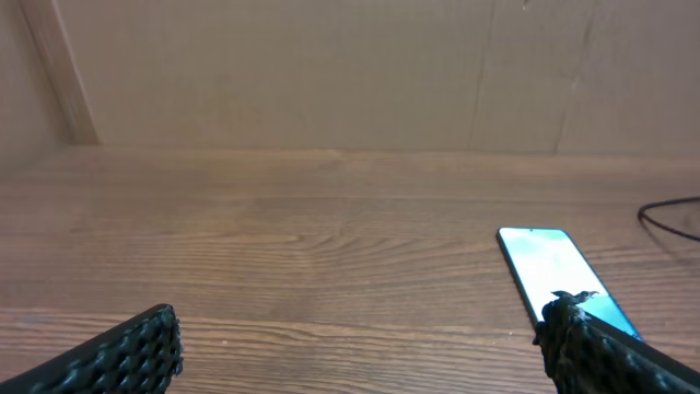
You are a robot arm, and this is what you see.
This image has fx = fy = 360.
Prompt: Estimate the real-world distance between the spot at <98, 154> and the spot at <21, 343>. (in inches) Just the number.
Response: 17

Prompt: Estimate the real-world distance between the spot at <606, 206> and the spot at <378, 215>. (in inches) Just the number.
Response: 12

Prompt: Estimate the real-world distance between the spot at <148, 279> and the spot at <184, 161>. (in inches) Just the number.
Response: 11

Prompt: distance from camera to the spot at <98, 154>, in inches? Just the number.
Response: 24

